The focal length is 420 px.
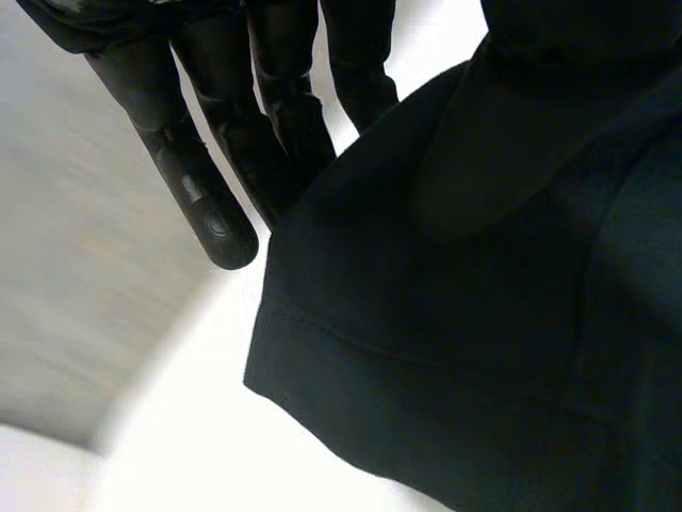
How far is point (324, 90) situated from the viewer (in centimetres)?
63.9

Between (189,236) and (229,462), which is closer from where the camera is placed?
(229,462)

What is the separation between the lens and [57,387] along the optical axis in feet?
1.881

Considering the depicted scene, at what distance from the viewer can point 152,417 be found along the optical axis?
0.503 meters

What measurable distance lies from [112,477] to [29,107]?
1.446 feet

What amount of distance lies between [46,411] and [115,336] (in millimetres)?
135

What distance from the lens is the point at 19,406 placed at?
56.0 centimetres

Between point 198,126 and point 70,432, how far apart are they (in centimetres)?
46.6

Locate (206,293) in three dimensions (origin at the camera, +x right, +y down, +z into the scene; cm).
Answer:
(-18.6, 4.7, 57.3)

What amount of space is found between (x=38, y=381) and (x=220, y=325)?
272mm

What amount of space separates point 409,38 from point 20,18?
0.468 m

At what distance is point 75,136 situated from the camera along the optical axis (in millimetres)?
502

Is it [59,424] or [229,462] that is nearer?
[229,462]

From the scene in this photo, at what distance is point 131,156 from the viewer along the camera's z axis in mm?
538

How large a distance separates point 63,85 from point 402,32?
1.471ft

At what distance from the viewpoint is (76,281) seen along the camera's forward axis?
1.794 feet

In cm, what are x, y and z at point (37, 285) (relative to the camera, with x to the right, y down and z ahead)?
(-38.7, 3.3, 52.7)

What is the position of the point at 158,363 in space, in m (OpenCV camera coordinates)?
(-0.244, 0.137, 0.552)

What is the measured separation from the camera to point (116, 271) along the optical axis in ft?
1.862

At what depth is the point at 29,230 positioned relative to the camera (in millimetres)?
506
